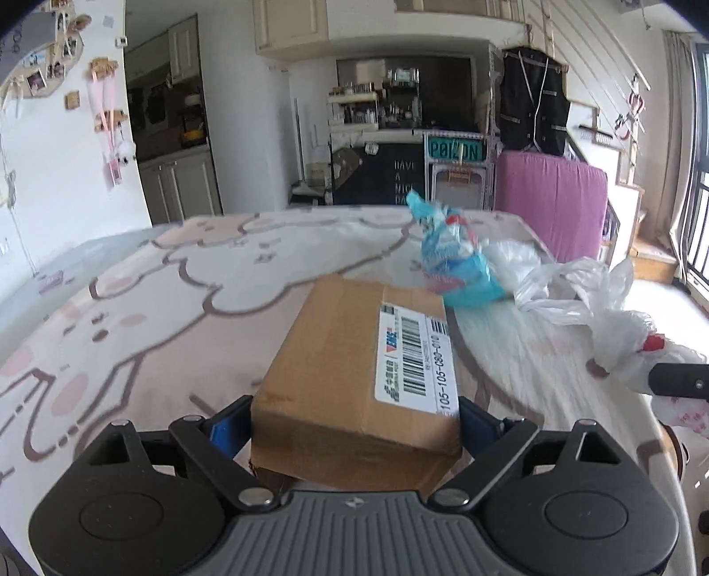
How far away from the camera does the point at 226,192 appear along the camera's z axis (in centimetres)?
213.0

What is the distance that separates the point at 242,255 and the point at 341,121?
1815mm

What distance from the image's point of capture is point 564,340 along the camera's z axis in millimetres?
258

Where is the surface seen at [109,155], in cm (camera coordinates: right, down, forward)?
(-87.9, -60.4, 82.9)

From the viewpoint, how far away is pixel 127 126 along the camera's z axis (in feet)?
2.853

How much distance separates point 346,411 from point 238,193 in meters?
2.371

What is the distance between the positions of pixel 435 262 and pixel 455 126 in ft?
6.819

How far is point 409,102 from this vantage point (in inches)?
69.12

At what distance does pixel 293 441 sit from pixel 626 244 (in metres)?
2.651

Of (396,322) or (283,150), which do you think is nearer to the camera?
(396,322)

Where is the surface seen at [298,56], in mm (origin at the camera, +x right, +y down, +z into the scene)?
(-393, -1870, 1739)

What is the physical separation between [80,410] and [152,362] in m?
0.091

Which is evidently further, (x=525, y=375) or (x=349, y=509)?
(x=525, y=375)

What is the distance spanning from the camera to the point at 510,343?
0.265 meters

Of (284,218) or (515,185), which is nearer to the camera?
(284,218)

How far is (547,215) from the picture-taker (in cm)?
161.5

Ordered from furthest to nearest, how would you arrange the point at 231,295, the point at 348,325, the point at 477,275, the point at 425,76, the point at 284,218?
the point at 425,76 → the point at 284,218 → the point at 231,295 → the point at 477,275 → the point at 348,325

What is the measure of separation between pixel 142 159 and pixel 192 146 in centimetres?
71.5

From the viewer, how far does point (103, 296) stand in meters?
0.408

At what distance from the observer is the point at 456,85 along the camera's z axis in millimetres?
1807

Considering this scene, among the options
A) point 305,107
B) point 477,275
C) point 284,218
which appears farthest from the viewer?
point 305,107

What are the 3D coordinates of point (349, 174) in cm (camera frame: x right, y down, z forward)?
(-2.7, -97.8, 202.8)

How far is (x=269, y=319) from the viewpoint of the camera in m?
0.325
